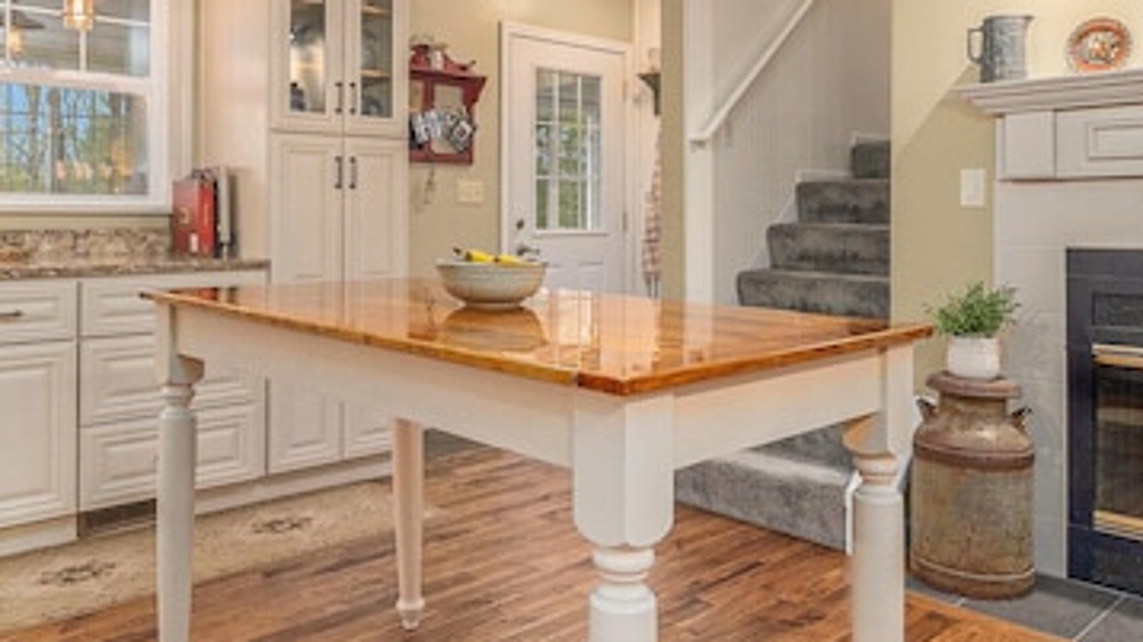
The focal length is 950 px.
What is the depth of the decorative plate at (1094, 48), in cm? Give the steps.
Edge pixels: (1066, 44), (1132, 44)
Real span ≈ 20.1 cm
Span in the image = 1132 − 1066 = 66 px
Depth = focal length × real span ÷ span in the image = 950 × 20.1 ÷ 66 = 289.3 cm
